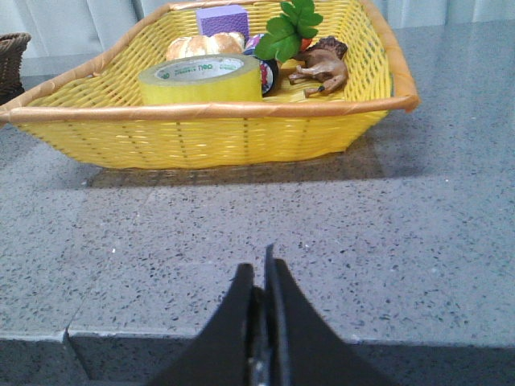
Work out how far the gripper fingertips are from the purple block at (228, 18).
449 millimeters
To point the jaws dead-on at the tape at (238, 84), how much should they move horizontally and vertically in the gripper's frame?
left: 19 millimeters / up: 32 millimeters
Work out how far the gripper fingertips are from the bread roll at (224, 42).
398 millimeters
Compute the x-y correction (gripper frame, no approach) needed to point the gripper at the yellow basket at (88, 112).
left: 117 millimeters / up: 21 millimeters
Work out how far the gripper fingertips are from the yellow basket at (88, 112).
209 millimeters
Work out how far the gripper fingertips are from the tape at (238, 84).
245 millimeters
